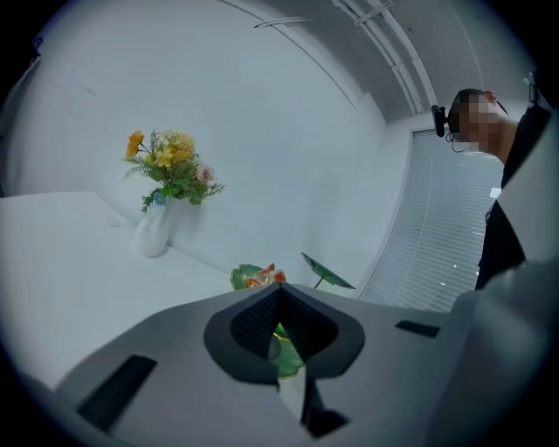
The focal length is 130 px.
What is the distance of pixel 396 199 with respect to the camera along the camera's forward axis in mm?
650

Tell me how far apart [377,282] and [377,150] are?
1031mm

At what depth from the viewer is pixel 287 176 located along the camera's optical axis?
593 millimetres

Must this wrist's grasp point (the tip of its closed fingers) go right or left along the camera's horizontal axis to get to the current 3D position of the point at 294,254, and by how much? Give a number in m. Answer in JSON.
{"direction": "right", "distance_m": 0.074}

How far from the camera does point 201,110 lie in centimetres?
38.8

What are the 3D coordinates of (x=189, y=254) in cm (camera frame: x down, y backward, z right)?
(13.6, -47.4, -37.3)

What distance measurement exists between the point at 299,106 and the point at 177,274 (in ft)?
2.937

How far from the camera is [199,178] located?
0.979 ft

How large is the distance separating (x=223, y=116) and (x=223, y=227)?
463 millimetres

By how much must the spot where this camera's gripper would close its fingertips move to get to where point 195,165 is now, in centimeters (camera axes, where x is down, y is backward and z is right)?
(-20.3, -18.9, -23.1)

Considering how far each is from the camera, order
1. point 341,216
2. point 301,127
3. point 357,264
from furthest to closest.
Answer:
1. point 341,216
2. point 357,264
3. point 301,127

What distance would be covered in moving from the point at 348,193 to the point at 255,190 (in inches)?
23.58

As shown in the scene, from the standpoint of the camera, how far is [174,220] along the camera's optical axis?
43.1 centimetres

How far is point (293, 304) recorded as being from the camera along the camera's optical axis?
8.7 cm

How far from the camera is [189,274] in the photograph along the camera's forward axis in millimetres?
368

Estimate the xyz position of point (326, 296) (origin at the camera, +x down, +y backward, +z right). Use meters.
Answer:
(0.054, -0.084, 0.033)

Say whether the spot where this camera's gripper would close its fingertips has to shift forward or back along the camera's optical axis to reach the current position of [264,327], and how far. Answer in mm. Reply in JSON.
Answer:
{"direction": "back", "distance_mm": 31}

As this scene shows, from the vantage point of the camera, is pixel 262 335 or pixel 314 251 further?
pixel 314 251

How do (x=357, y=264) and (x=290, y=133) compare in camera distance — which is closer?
(x=290, y=133)

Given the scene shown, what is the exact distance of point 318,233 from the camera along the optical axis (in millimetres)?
739

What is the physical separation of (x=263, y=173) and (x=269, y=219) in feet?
0.678

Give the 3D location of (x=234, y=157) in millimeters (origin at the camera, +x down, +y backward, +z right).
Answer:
(-259, -485, -181)

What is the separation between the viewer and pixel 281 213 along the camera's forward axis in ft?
2.025

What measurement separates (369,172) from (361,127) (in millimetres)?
351

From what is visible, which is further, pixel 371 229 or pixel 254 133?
pixel 371 229

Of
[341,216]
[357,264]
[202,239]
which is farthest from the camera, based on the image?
[341,216]

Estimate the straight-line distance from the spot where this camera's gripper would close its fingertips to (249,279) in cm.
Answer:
10.7
